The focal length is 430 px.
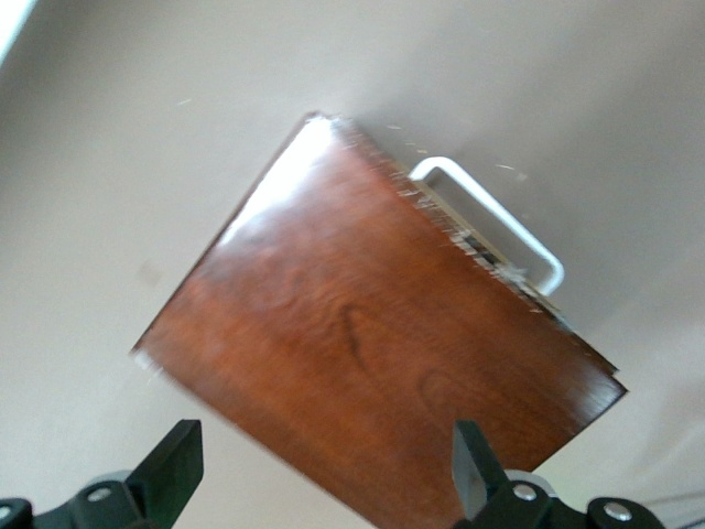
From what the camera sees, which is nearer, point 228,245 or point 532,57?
point 228,245

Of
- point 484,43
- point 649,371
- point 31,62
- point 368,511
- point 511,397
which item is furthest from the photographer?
point 649,371

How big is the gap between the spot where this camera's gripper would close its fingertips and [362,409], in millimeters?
217

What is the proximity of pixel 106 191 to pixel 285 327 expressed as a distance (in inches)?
14.03

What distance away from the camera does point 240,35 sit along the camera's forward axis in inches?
19.11

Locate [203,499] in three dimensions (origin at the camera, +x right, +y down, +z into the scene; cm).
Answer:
(-24.4, 36.8, 67.7)

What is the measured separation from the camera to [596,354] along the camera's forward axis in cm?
35.1

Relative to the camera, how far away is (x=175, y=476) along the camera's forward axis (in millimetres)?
129

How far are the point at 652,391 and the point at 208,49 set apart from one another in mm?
720

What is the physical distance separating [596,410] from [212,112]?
20.08 inches

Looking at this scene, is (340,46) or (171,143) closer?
(340,46)

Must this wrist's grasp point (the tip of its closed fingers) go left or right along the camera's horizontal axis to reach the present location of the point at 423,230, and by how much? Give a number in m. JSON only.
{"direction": "right", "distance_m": 0.062}

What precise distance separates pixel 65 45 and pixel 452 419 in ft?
1.943

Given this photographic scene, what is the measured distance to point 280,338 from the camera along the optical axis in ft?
1.174

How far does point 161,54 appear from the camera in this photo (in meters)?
0.495

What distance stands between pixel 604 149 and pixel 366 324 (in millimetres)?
369

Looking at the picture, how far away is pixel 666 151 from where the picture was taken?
0.493m

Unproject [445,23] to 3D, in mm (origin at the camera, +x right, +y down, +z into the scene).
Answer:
(99, -272, 469)

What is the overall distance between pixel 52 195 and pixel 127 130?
5.44 inches

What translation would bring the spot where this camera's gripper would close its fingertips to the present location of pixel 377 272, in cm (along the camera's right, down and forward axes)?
(2.7, -6.0, 17.2)

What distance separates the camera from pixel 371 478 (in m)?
0.393

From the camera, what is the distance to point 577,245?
0.530 meters

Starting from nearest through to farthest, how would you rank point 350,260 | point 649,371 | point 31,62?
point 350,260
point 31,62
point 649,371

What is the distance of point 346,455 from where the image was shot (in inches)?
15.24

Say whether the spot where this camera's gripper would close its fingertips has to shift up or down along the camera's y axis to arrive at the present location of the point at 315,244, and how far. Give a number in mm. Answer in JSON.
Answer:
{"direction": "up", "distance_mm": 82}

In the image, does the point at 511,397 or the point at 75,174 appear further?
the point at 75,174

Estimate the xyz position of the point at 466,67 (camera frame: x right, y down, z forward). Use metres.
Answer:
(0.125, -0.228, 0.480)
